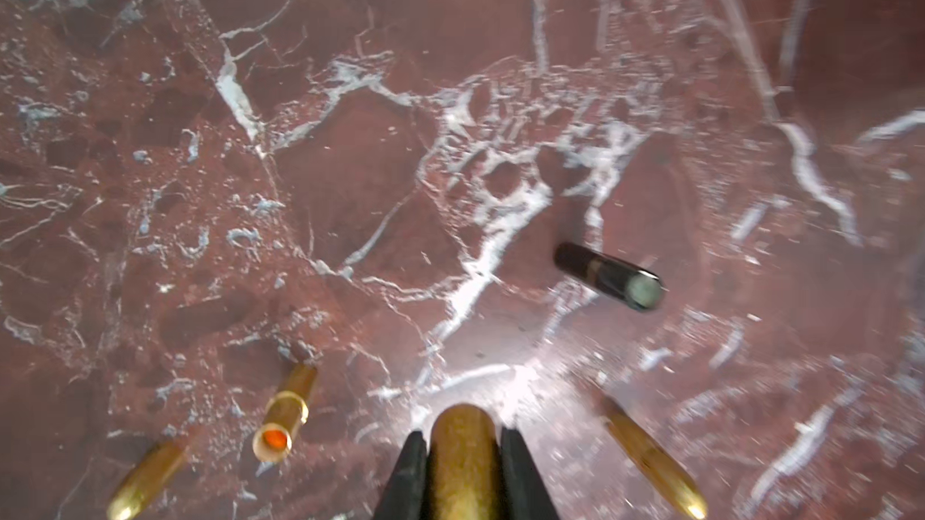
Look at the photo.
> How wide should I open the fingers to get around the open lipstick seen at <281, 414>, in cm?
2.0 cm
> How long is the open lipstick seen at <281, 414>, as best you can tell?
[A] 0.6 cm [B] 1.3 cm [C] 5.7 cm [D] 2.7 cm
C
